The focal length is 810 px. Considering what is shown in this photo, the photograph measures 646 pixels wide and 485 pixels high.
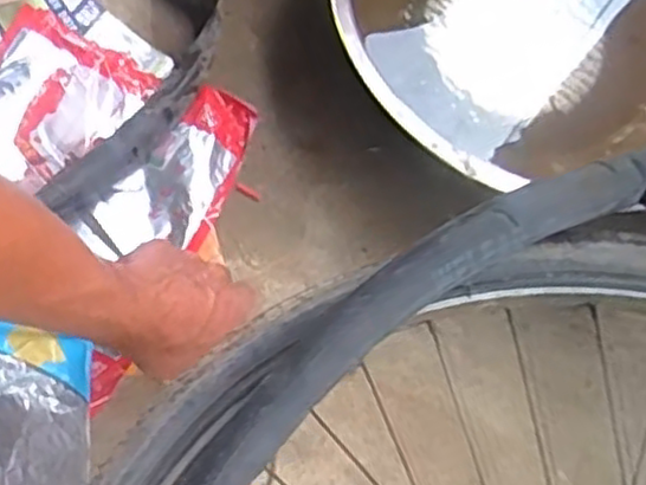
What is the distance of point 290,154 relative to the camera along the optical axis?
745 mm

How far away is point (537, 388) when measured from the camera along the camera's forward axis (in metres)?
0.686

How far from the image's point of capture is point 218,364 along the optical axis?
41.5cm

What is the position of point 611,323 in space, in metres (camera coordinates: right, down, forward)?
(0.231, 0.070, 0.720)

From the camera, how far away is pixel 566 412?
2.248ft

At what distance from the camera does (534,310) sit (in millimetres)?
716

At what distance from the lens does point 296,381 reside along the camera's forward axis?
39.6cm

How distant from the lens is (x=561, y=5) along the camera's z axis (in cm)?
77.9

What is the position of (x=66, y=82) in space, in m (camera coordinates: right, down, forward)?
(-0.215, -0.135, 0.666)

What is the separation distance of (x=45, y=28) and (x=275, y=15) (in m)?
0.208

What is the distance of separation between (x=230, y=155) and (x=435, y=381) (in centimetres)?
25.2

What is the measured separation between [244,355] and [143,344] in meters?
0.084

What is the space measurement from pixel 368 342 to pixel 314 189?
0.349 meters

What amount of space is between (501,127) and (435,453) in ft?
0.952

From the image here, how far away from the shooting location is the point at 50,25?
67.8 cm

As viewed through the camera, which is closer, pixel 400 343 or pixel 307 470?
pixel 307 470

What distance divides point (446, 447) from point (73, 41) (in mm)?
452

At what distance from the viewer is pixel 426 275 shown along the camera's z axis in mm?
414

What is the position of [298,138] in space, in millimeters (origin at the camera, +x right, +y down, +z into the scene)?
(-25, -92, 752)
